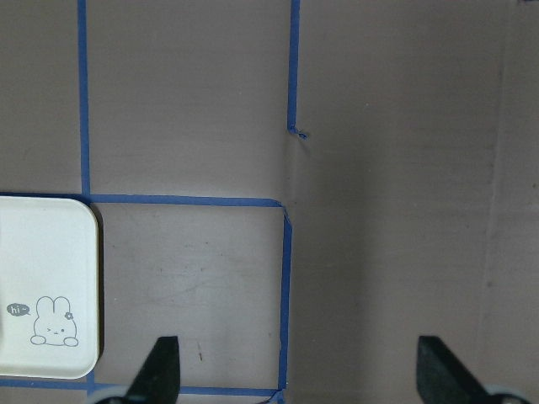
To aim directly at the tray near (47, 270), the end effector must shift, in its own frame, down.
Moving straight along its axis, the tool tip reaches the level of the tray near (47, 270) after 31 centimetres.
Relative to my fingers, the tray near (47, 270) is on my left.
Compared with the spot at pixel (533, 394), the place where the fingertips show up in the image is higher.
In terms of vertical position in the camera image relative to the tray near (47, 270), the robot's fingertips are further down.
